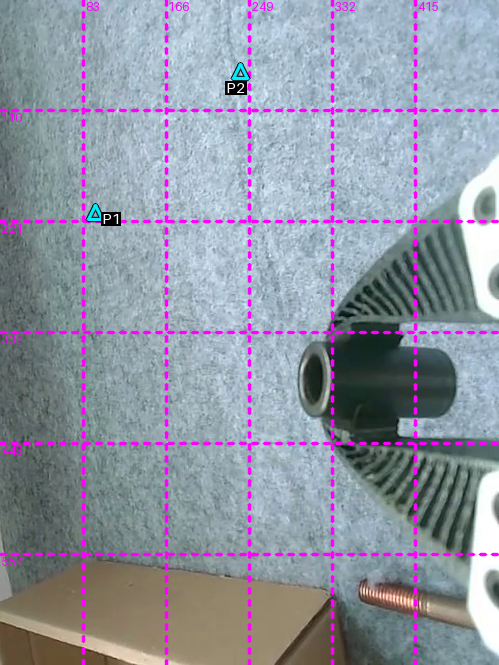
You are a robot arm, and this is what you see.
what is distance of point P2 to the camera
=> 22.8 cm
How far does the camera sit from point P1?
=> 29.4 cm
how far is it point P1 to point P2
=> 12.3 cm
